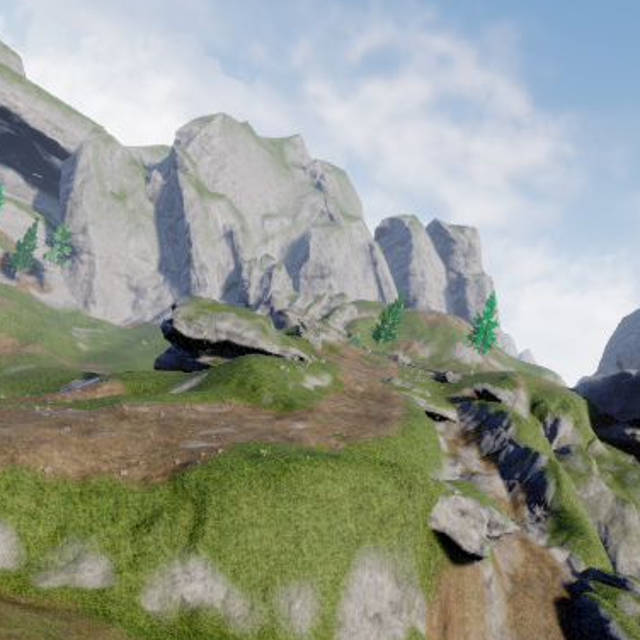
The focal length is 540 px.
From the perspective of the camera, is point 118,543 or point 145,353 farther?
point 145,353

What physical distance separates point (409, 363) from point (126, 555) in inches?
2250

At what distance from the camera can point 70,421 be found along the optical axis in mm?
26273

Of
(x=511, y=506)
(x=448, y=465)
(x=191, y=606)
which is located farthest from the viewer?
(x=448, y=465)

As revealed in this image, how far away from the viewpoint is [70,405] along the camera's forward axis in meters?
30.7

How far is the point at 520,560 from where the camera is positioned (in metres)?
28.3

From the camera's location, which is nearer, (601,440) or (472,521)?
(472,521)

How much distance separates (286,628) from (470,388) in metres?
44.5

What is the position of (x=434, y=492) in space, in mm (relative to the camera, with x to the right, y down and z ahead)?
(5425, 8222, 24332)

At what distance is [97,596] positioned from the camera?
17188 millimetres

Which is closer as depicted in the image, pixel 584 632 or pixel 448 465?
pixel 584 632

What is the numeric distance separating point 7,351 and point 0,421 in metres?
55.0

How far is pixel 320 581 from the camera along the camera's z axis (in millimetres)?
20167

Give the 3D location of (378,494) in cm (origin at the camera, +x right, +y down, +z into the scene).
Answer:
(263, 789, 2329)

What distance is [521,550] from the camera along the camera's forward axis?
29108mm

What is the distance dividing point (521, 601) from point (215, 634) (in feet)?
53.3

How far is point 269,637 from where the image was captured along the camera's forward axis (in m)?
18.0

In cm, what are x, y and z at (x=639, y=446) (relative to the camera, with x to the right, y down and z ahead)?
(3346, 1332, 5282)

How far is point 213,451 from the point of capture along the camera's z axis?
24.2 metres

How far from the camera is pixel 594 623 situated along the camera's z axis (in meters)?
23.0

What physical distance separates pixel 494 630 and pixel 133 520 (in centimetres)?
1671

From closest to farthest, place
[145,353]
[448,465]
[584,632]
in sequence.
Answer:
[584,632] → [448,465] → [145,353]

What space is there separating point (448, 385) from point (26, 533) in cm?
5044
